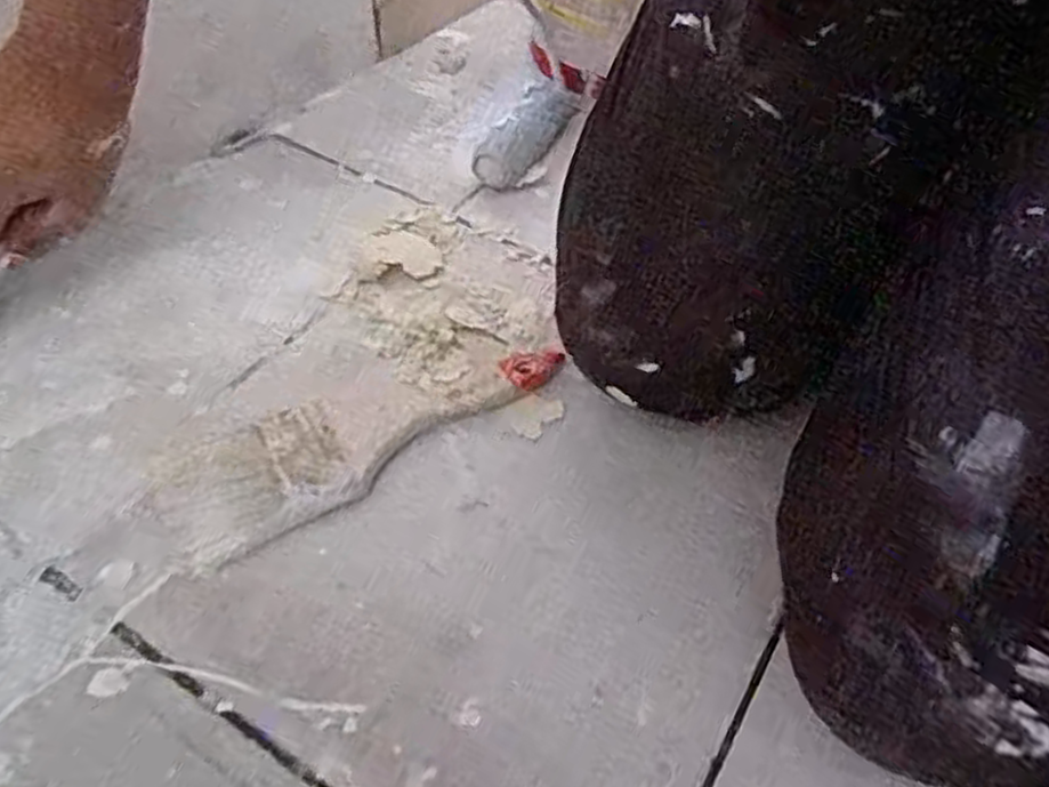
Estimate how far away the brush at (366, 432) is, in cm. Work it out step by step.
Opposite edges: (167, 538), (554, 345)
Real span parallel to the image plane ≈ 21.9 cm
Span in pixels = √((554 − 167)² + (538 − 345)²) = 432 px
Focal length ≈ 860 px
Depth = focal length × real span ÷ span in pixels = 860 × 21.9 ÷ 432 = 43.6 cm
